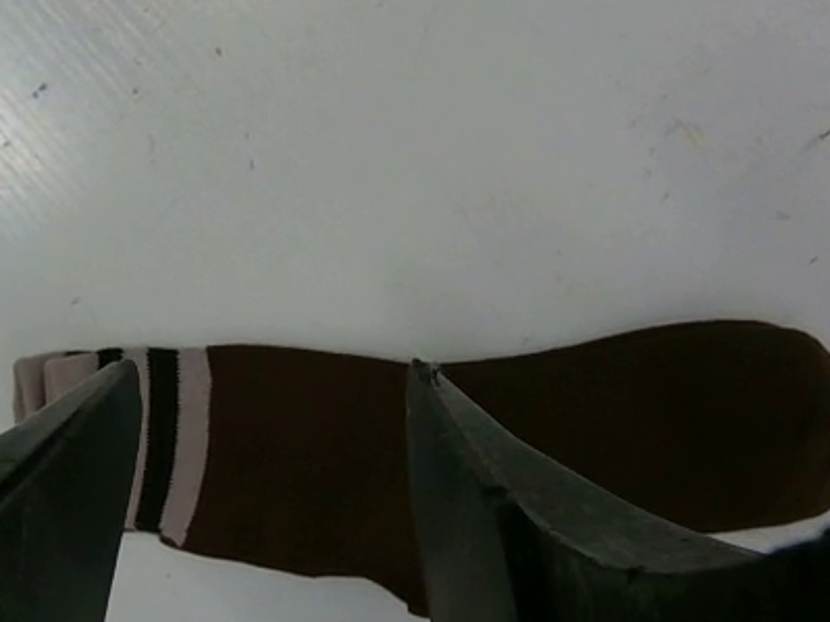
Input: Suppose someone at the camera is told the striped cuff at pixel (173,375) is leftward of the brown sock at pixel (714,423). Were they told the truth?
Output: yes
Input: Should an alarm that triggers when the striped cuff at pixel (173,375) is left of the gripper in the camera view stay silent?
Output: no
Input: From the camera's own point of view, is the brown sock at pixel (714,423) toward its right or left?
Output: right
